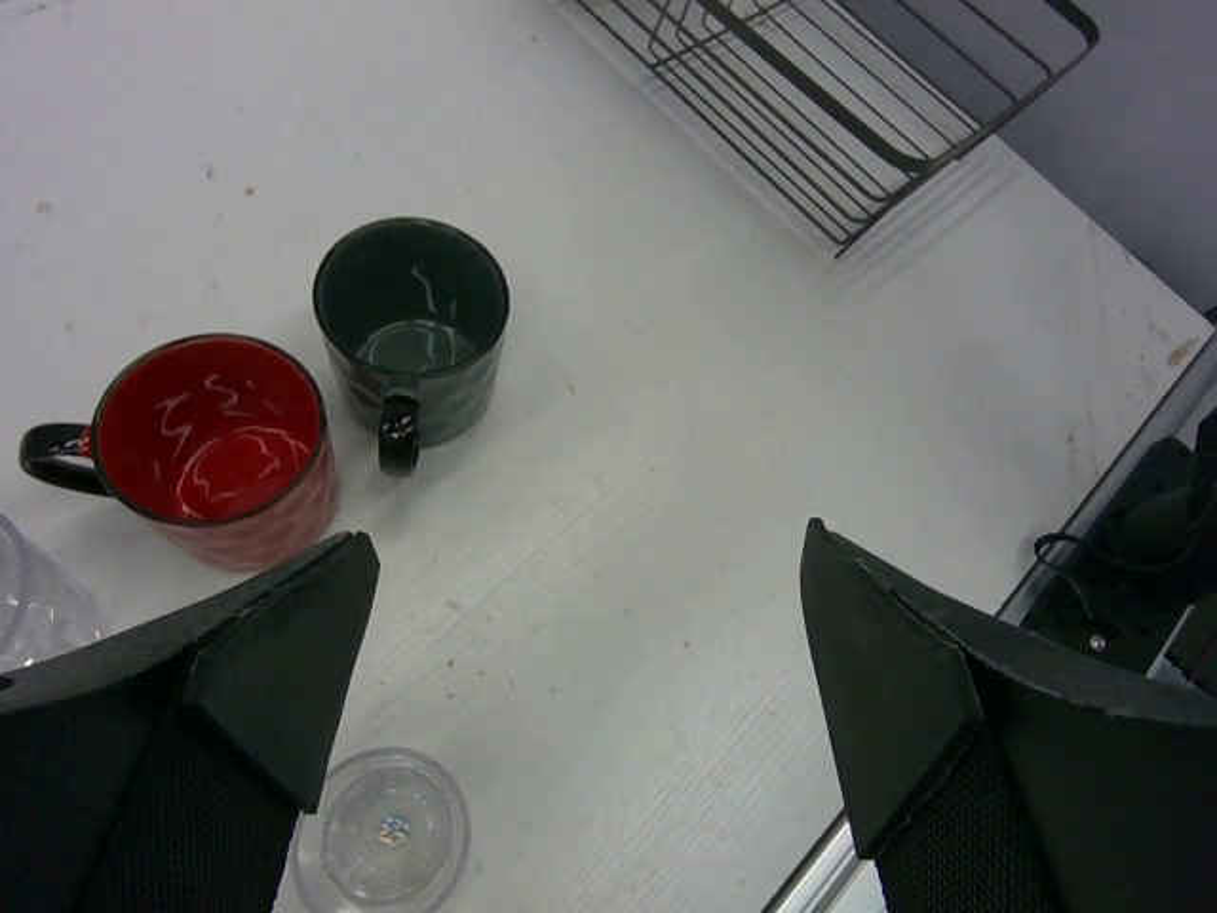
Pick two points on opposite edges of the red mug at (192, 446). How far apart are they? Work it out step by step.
Actual size ≈ 8.8 cm
Endpoints: (154, 525), (248, 336)
Size in the image = √((248 - 154)² + (525 - 336)²) = 211 px
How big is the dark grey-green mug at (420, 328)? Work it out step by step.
Actual size ≈ 11.0 cm
Endpoints: (369, 225), (469, 425)
Size in the image = √((469 - 369)² + (425 - 225)²) = 224 px
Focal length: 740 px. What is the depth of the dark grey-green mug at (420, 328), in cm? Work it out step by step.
Distance = focal length × actual size / size in the image = 740 × 11.0 / 224 = 36.3 cm
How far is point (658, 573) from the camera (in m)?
0.410
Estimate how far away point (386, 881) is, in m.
0.326
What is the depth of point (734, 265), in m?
0.508
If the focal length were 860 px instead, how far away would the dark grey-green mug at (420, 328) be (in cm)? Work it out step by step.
Distance = focal length × actual size / size in the image = 860 × 11.0 / 224 = 42.2 cm
